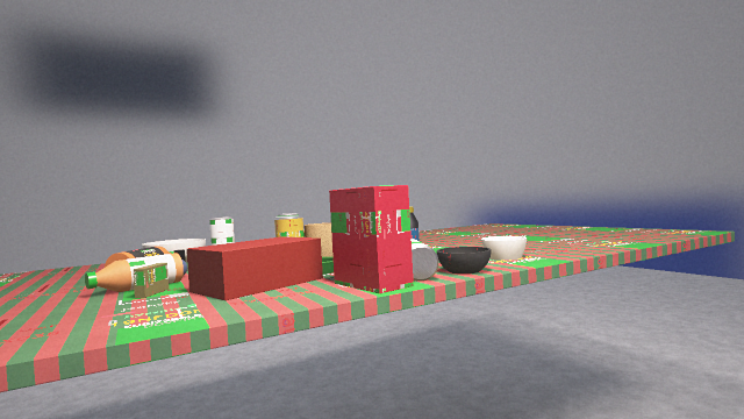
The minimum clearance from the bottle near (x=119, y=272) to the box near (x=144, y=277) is 2.1 centimeters.
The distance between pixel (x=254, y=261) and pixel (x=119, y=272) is 28.1 centimeters.
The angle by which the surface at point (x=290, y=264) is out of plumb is 0°.
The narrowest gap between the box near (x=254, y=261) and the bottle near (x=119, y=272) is 10.7 centimeters.
